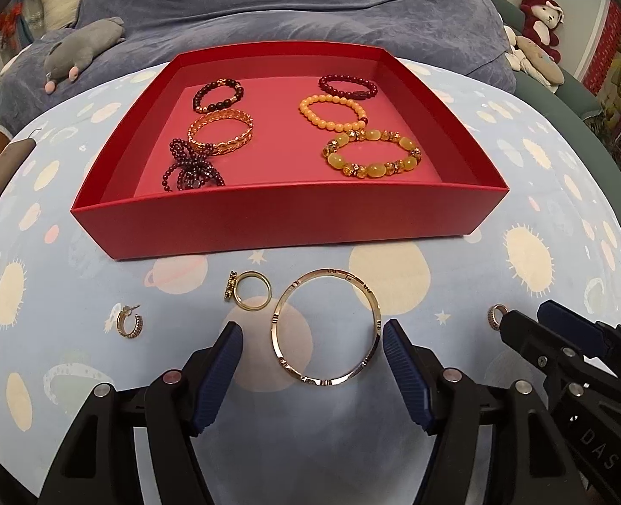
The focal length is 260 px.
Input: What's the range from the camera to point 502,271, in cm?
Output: About 15.4 cm
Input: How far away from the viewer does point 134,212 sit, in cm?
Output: About 10.0 cm
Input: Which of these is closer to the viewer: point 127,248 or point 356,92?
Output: Point 127,248
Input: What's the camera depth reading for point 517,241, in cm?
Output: About 17.0 cm
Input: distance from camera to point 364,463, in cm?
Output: About 9.4 cm
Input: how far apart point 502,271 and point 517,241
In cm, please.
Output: About 4.3 cm
